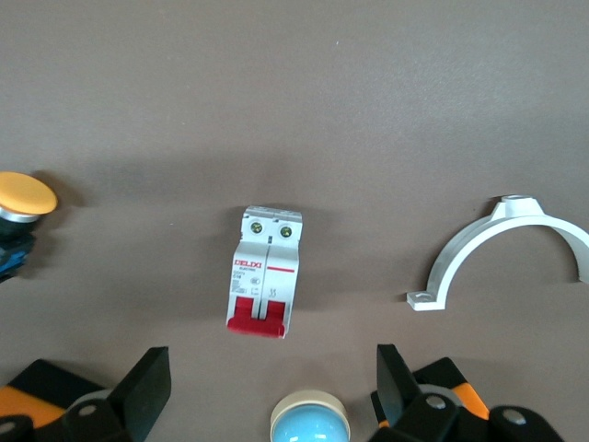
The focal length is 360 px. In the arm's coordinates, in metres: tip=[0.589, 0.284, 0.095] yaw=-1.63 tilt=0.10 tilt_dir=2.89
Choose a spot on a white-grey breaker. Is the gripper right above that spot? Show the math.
White-grey breaker: pixel (265, 271)
Where the gripper would land: (277, 315)
Gap right in the picture ≈ -0.006 m
Gap up in the picture ≈ 0.025 m
Picture right, in the arm's axes = (cos(yaw), sin(yaw)) = (cos(-1.63), sin(-1.63)) = (-0.059, -0.998)
Picture up, in the arm's axes = (-sin(yaw), cos(yaw)) = (0.998, -0.059)
Move = gap right × picture right + gap up × picture up = -0.006 × (-0.059, -0.998) + 0.025 × (0.998, -0.059) = (0.025, 0.005) m
New position = tip + move = (0.589, 0.284) + (0.025, 0.005) = (0.614, 0.289) m
Length of the move = √(0.025² + 0.005²) = 0.025 m
Lined up (within 0.02 m)? 0.025 ≥ 0.02, so no
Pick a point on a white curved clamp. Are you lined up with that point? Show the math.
White curved clamp: pixel (518, 212)
Where the gripper would land: (277, 315)
Gap right in the picture ≈ 0.161 m
Gap up in the picture ≈ 0.047 m
Picture right, in the arm's axes = (cos(yaw), sin(yaw)) = (cos(-1.63), sin(-1.63)) = (-0.059, -0.998)
Picture up, in the arm's axes = (-sin(yaw), cos(yaw)) = (0.998, -0.059)
Move = gap right × picture right + gap up × picture up = 0.161 × (-0.059, -0.998) + 0.047 × (0.998, -0.059) = (0.037, -0.163) m
New position = tip + move = (0.589, 0.284) + (0.037, -0.163) = (0.626, 0.121) m
Length of the move = √(0.037² + (-0.163)²) = 0.167 m
Lined up (within 0.02 m)? 0.167 ≥ 0.02, so no
